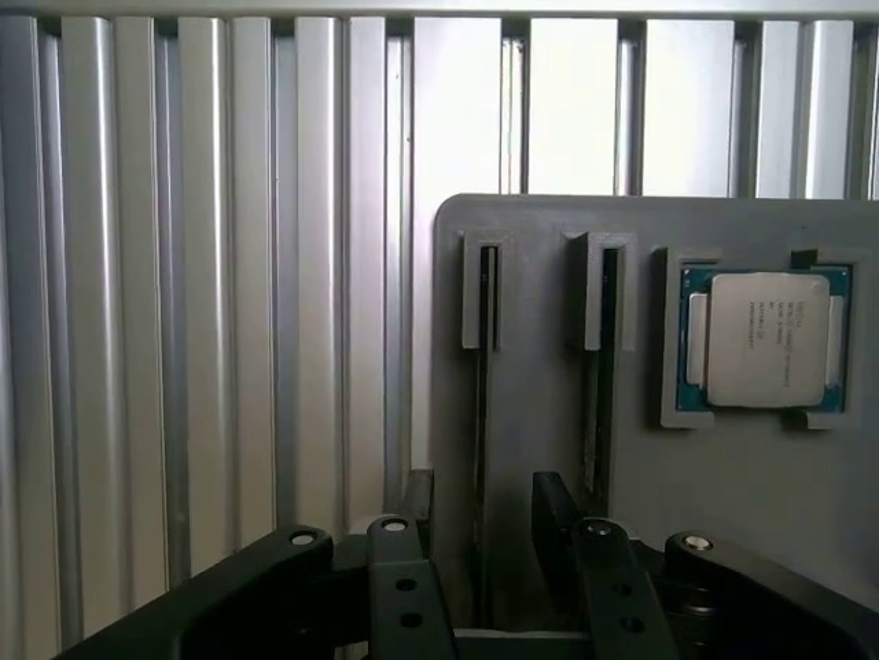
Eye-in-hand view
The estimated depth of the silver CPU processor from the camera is 0.167 metres.
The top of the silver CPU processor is 0.022 metres above the table.
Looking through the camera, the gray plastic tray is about 0.172 metres away.
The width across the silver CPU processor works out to 0.046 metres.
